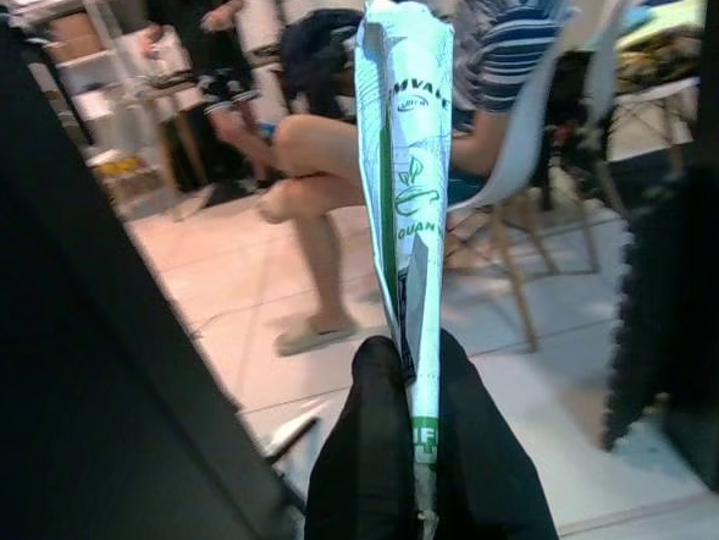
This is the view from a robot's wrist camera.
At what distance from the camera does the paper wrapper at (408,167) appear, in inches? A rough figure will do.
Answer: 4 inches.
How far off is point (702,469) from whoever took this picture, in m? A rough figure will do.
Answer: 0.85 meters.
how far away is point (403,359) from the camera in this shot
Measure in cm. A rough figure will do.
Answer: 8 centimeters.
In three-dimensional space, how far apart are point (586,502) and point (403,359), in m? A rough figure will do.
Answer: 1.00 meters.
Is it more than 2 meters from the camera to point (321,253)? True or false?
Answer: False.
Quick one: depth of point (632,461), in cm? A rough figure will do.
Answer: 94 centimeters.
